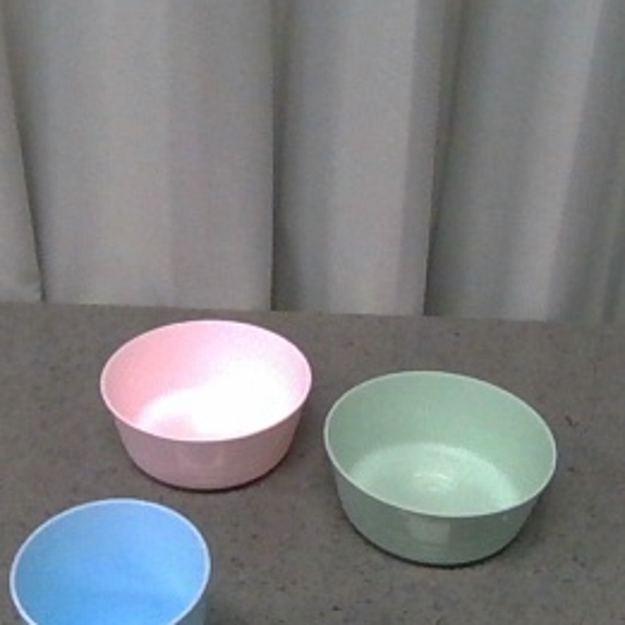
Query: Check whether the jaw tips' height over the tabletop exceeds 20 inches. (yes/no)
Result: no
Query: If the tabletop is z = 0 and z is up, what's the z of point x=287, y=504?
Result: approximately 0.0 inches
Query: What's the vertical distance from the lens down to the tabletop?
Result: approximately 13.9 inches
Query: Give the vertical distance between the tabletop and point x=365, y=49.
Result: approximately 7.5 inches
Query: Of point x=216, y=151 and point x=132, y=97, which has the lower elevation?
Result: point x=216, y=151
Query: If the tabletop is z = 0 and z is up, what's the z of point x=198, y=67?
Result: approximately 7.1 inches
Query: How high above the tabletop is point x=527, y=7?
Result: approximately 8.3 inches
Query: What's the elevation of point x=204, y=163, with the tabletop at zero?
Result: approximately 4.5 inches
